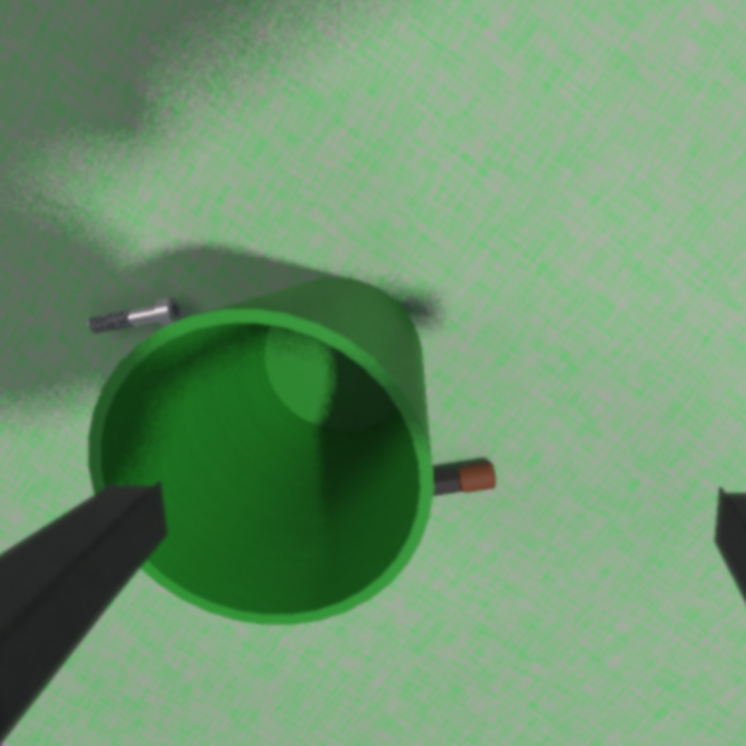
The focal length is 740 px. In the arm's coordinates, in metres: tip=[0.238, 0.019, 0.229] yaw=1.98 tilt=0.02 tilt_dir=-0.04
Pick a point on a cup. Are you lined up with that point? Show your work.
Cup: pixel (277, 449)
Where the gripper would land: (474, 302)
Error right in the picture ≈ -0.063 m
Error up in the picture ≈ -0.042 m
Picture right, in the arm's axes = (cos(yaw), sin(yaw)) = (cos(1.98), sin(1.98)) = (-0.398, 0.917)
Picture up, in the arm's axes = (-sin(yaw), cos(yaw)) = (-0.917, -0.398)
Move = error right × picture right + error up × picture up = -0.063 × (-0.398, 0.917) + (-0.042) × (-0.917, -0.398) = (0.064, -0.041) m
Target = tip + move = (0.238, 0.019) + (0.064, -0.041) = (0.302, -0.022) m
Length of the move = √(0.064² + (-0.041)²) = 0.076 m
Lined up (within 0.02 m)? 0.076 ≥ 0.02, so no
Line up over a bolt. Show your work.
Bolt: pixel (138, 315)
Where the gripper would land: (474, 302)
Error right in the picture ≈ -0.112 m
Error up in the picture ≈ -0.004 m
Picture right, in the arm's axes = (cos(yaw), sin(yaw)) = (cos(1.98), sin(1.98)) = (-0.398, 0.917)
Picture up, in the arm's axes = (-sin(yaw), cos(yaw)) = (-0.917, -0.398)
Move = error right × picture right + error up × picture up = -0.112 × (-0.398, 0.917) + (-0.004) × (-0.917, -0.398) = (0.048, -0.101) m
Target = tip + move = (0.238, 0.019) + (0.048, -0.101) = (0.286, -0.082) m
Length of the move = √(0.048² + (-0.101)²) = 0.112 m
Already lined up (within 0.02 m)? 0.112 ≥ 0.02, so no
